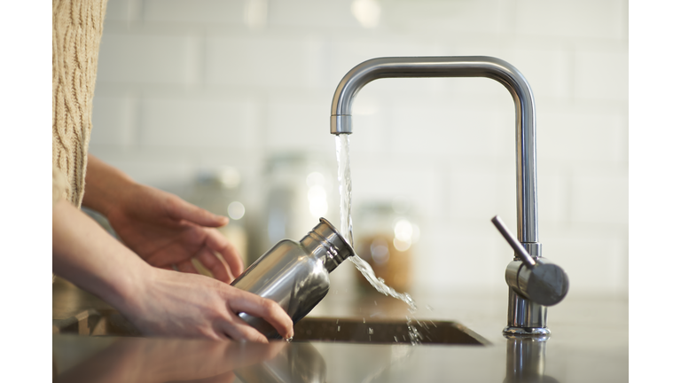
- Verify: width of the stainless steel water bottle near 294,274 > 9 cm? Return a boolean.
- false
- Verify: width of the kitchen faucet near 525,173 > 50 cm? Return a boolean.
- false
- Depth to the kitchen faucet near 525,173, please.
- That's 79.4 cm.
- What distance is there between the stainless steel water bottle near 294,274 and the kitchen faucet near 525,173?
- It comes to 25.9 cm.
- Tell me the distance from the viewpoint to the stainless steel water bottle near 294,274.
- 77.4 cm, roughly.
